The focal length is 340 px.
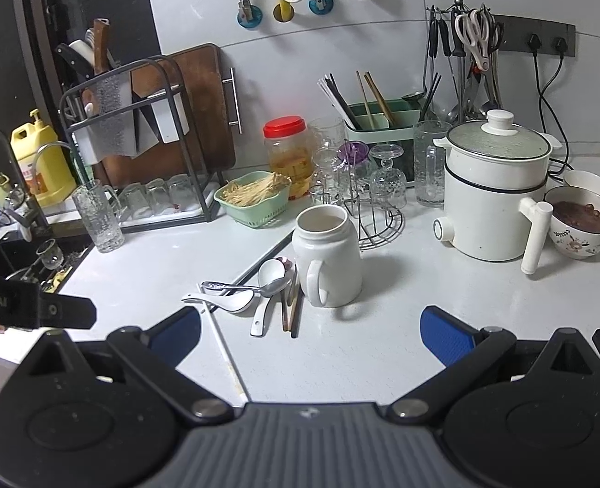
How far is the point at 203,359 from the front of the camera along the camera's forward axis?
1.399 feet

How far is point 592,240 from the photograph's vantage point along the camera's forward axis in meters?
0.368

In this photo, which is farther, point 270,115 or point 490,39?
point 270,115

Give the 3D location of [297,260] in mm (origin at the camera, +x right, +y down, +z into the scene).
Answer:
(-3, 21, 448)

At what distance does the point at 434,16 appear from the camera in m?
0.525

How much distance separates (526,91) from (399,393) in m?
0.739

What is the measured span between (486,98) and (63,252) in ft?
3.775

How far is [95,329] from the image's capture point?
0.497 meters

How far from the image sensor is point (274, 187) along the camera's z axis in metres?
0.634

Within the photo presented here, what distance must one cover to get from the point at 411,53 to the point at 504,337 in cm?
72.2

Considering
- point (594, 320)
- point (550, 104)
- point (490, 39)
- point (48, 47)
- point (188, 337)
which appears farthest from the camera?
point (48, 47)

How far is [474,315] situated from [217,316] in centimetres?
36.3

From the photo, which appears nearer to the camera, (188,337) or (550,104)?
(188,337)

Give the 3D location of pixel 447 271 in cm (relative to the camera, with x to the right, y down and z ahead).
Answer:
(22.2, 4.4, 47.9)

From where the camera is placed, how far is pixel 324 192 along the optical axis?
1.980 ft

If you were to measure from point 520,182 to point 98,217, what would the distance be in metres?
0.802

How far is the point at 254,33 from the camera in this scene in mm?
633

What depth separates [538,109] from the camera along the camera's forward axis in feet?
2.112

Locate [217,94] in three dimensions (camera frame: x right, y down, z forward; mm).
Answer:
(-183, -324, 681)

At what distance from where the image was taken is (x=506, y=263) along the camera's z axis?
0.462 meters

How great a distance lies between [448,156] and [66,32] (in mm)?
1157

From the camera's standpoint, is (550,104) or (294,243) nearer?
(294,243)

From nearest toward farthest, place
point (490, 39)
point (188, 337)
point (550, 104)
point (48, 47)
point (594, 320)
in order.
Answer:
point (188, 337) → point (594, 320) → point (490, 39) → point (550, 104) → point (48, 47)
